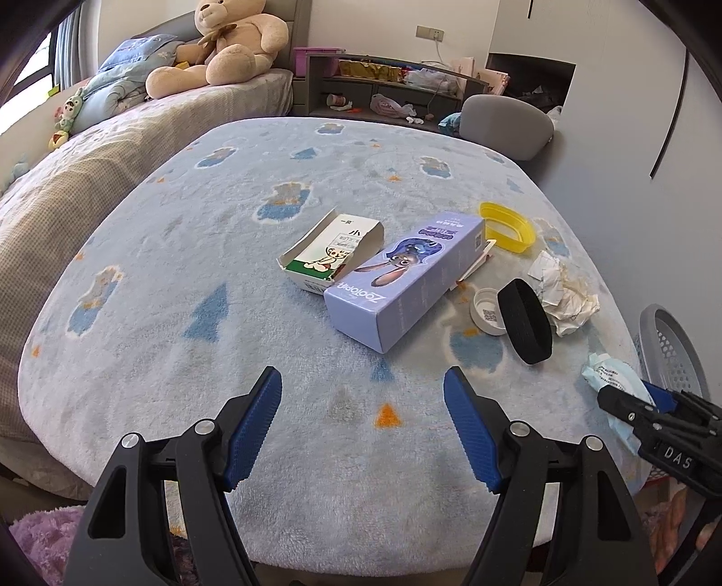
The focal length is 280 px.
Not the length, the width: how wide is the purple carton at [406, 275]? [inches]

1.9 in

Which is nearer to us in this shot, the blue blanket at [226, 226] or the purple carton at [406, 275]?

the purple carton

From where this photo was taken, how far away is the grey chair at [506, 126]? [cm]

68.6 cm

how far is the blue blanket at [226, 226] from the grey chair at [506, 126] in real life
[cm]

91.5 cm

